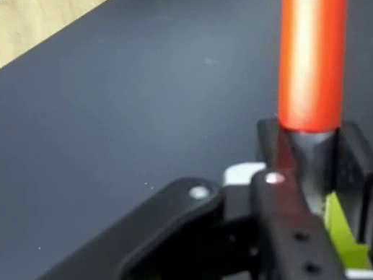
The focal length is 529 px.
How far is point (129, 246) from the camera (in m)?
0.101
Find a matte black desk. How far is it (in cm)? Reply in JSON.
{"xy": [98, 125], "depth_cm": 33.5}
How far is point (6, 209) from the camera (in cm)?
27.9
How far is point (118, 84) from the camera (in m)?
0.369
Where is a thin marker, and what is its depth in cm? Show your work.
Pixel: (314, 55)
Edge pixels: (278, 87), (342, 89)
Size in the image = sqrt((342 - 278)^2 + (89 - 87)^2) = 64 px
True size: about 1.9 cm
Depth = focal length * true size / size in the image = 529 * 1.9 / 64 = 15.7 cm
